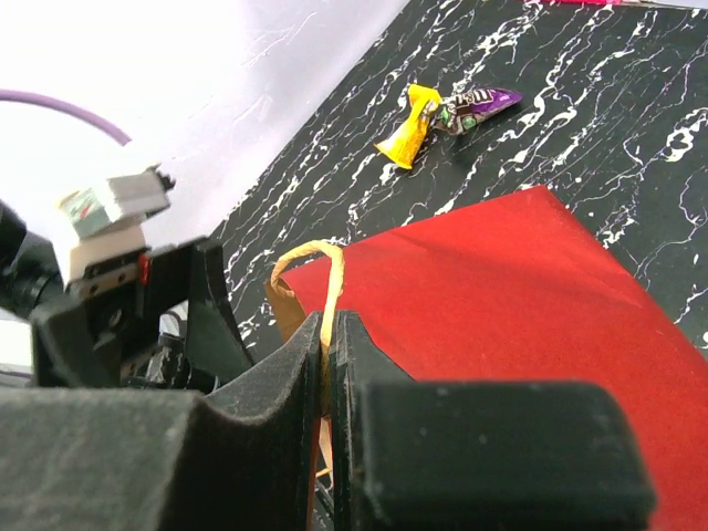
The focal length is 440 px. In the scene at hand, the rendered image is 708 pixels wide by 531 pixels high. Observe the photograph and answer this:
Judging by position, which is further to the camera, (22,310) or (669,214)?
(669,214)

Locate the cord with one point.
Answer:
(328, 326)

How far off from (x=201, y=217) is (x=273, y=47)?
0.329 metres

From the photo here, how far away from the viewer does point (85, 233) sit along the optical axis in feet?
0.791

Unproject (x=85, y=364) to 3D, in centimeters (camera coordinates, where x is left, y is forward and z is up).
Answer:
(14.6, 23.4, -5.1)

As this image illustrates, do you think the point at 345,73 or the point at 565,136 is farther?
the point at 345,73

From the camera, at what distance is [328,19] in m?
0.772

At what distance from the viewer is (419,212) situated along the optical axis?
0.578 metres

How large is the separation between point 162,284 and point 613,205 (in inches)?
17.24

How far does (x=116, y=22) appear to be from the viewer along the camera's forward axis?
1.977 feet

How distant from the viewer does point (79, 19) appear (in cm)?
57.9

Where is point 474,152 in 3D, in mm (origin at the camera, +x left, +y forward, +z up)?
(-158, 577, 156)

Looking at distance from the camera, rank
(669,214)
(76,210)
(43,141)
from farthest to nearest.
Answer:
(43,141) → (669,214) → (76,210)

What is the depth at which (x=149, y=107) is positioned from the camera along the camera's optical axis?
2.226ft

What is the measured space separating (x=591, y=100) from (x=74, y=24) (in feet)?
2.221

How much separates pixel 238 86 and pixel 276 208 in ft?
0.719

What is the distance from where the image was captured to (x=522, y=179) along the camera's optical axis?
1.707 feet

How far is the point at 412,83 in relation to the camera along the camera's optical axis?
0.706m
